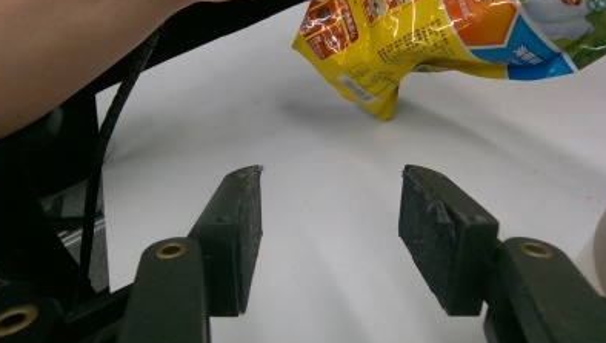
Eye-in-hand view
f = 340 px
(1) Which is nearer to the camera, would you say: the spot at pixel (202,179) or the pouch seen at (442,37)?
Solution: The pouch seen at (442,37).
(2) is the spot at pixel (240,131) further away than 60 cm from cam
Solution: No.
